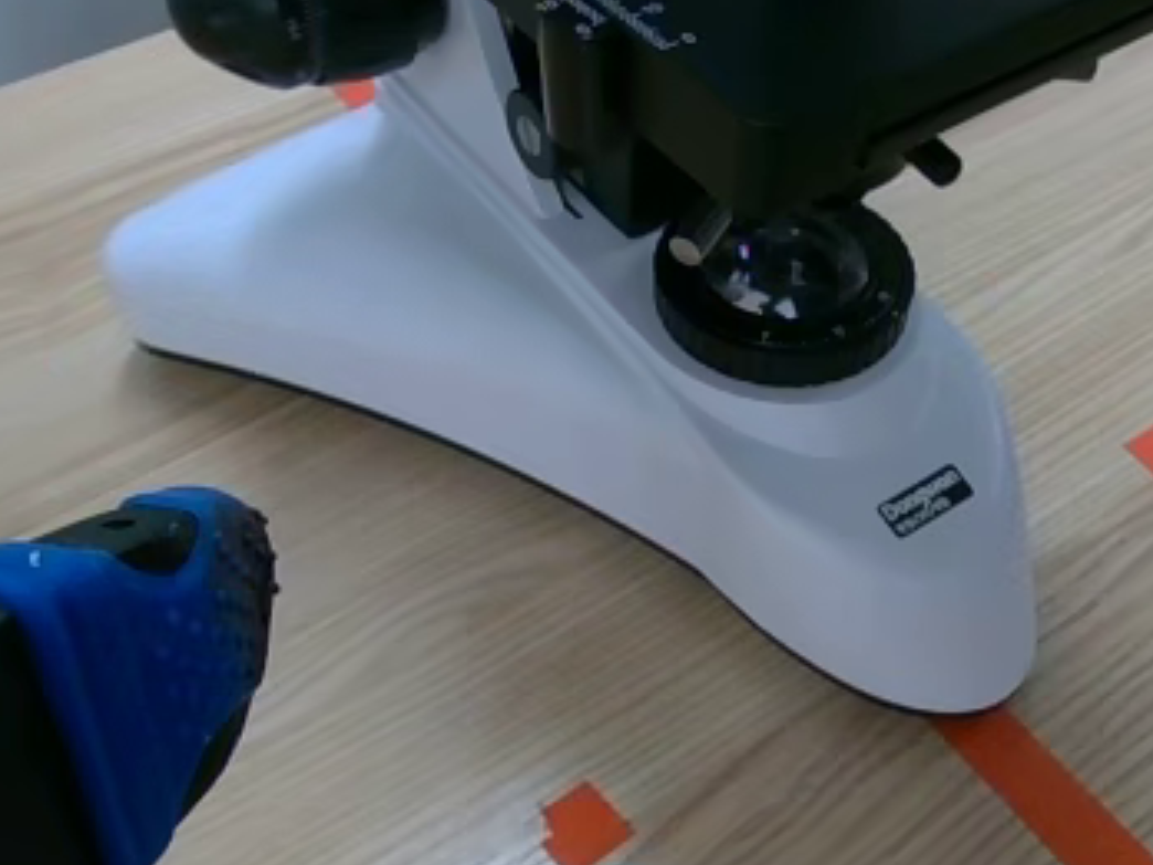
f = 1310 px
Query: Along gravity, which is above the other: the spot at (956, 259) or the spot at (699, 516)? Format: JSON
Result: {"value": "spot at (699, 516)"}
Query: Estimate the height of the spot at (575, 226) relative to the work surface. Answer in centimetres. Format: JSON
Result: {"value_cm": 8.5}
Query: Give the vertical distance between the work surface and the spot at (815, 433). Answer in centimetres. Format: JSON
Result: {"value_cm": 6.9}
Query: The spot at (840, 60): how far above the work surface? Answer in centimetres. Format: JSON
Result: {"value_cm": 18.5}
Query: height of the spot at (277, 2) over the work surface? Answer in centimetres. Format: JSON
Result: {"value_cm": 14.4}
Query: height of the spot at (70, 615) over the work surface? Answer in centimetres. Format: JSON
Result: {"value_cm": 22.8}
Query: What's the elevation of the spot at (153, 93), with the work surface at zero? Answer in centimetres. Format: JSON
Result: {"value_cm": 0.0}
